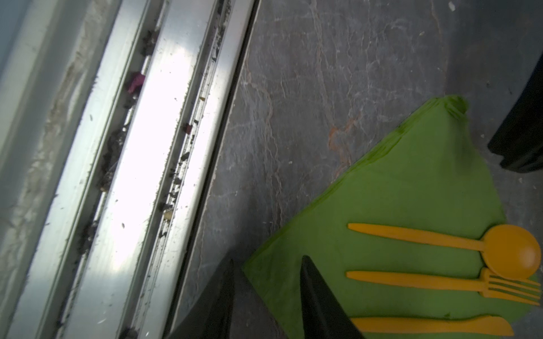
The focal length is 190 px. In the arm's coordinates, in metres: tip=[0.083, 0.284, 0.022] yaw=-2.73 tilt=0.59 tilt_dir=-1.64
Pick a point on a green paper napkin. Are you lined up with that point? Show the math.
Green paper napkin: pixel (419, 184)
Spot straight below the gripper: (258, 260)
Error right in the image ≈ 0.120 m
Error up in the image ≈ 0.037 m
Image right, in the arm's axes = (cos(yaw), sin(yaw)) = (cos(-2.73), sin(-2.73)) = (-0.916, -0.400)
Image up, in the arm's axes = (-sin(yaw), cos(yaw)) = (0.400, -0.916)
Move = error right × image right + error up × image up = 0.120 × (-0.916, -0.400) + 0.037 × (0.400, -0.916) = (-0.095, -0.082) m
Goal = tip + move = (0.083, 0.284) + (-0.095, -0.082) = (-0.012, 0.202) m
Length of the move = √((-0.095)² + (-0.082)²) = 0.125 m
Lined up (within 0.02 m)? 0.125 ≥ 0.02, so no
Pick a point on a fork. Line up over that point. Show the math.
Fork: pixel (491, 285)
Spot straight below the gripper: (258, 260)
Error right in the image ≈ 0.198 m
Error up in the image ≈ -0.042 m
Image right, in the arm's axes = (cos(yaw), sin(yaw)) = (cos(-2.73), sin(-2.73)) = (-0.916, -0.400)
Image up, in the arm's axes = (-sin(yaw), cos(yaw)) = (0.400, -0.916)
Move = error right × image right + error up × image up = 0.198 × (-0.916, -0.400) + (-0.042) × (0.400, -0.916) = (-0.198, -0.041) m
Goal = tip + move = (0.083, 0.284) + (-0.198, -0.041) = (-0.115, 0.243) m
Length of the move = √((-0.198)² + (-0.041)²) = 0.202 m
Already lined up (within 0.02 m)? 0.202 ≥ 0.02, so no
